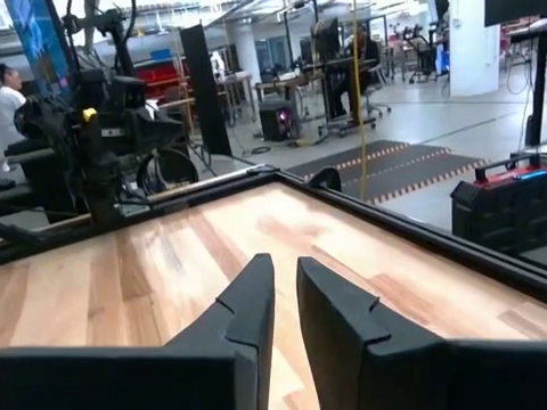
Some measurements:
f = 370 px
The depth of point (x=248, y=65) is 5.1 m.
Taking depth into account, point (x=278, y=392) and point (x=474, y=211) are 1.8 m apart.
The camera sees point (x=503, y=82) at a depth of 5.3 m.
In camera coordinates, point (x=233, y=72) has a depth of 5.0 m.
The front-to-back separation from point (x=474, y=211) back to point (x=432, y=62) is 3.4 m.
